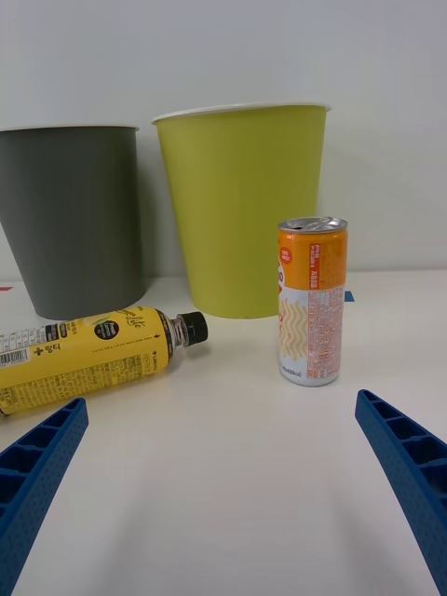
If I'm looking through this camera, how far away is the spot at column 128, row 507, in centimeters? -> Around 21.4 cm.
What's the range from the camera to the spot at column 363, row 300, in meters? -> It's roughly 0.478 m from the lens.
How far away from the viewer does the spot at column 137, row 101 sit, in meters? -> Looks like 0.521 m.
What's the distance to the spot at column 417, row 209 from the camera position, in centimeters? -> 54.4 cm from the camera.
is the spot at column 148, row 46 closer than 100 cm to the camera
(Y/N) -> Y
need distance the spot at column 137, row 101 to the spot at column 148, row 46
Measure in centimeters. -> Estimated: 7.0 cm.
